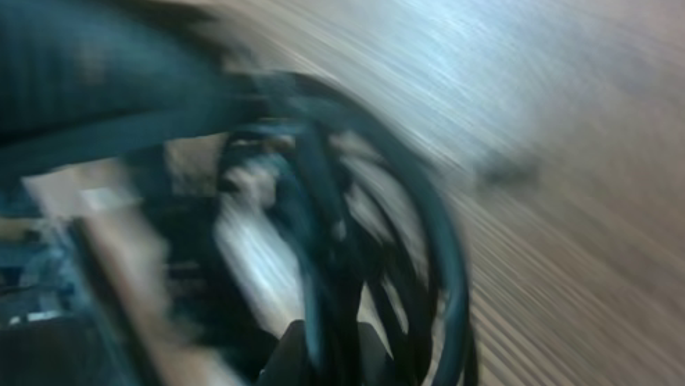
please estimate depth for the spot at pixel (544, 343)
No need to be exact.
around 8 in
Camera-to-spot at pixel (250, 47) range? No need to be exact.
around 13 in
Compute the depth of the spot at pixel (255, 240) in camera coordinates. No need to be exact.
around 12 in
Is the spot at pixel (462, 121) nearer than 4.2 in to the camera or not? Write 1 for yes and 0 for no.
0
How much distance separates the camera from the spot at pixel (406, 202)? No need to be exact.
around 10 in
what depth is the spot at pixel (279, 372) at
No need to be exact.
around 3 in
